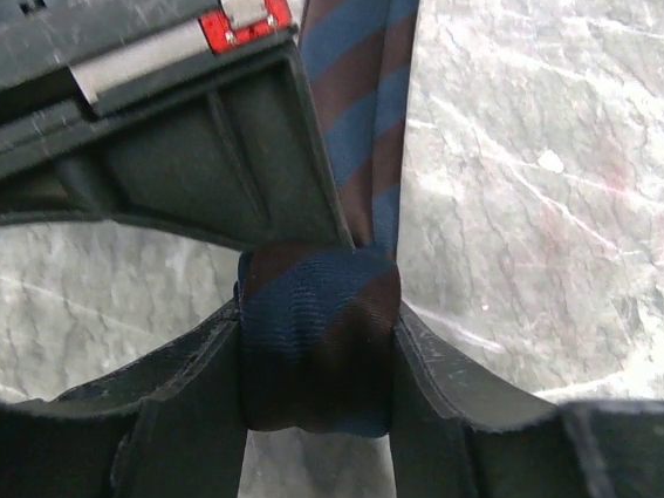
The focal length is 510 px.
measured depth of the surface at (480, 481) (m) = 0.054
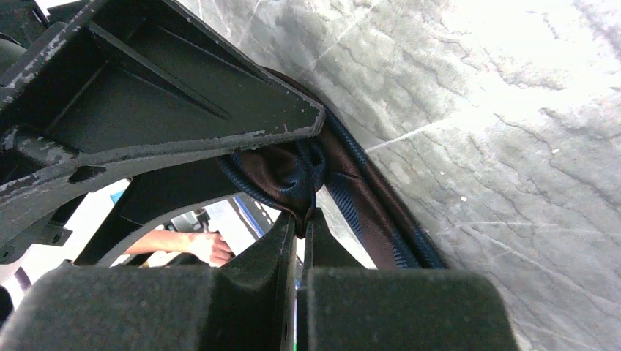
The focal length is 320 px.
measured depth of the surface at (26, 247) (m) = 0.126
